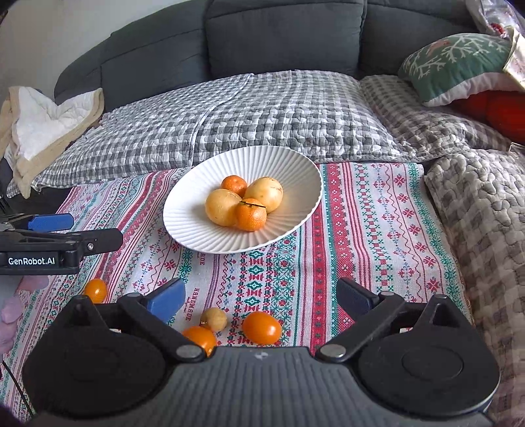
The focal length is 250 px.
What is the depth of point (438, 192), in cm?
26.4
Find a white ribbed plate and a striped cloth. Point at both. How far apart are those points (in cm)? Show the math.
White ribbed plate: pixel (186, 223), depth ≈ 29.9 cm
Striped cloth: pixel (374, 230), depth ≈ 26.6 cm
Gap across the image ≈ 22.7 cm
Depth gap = 29.9 - 26.6 = 3.3 cm
Distance = sqrt(gap across the image^2 + depth gap^2) = sqrt(22.7^2 + 3.3^2) = 22.9 cm
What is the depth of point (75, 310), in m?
0.064
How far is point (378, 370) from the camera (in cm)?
4.3
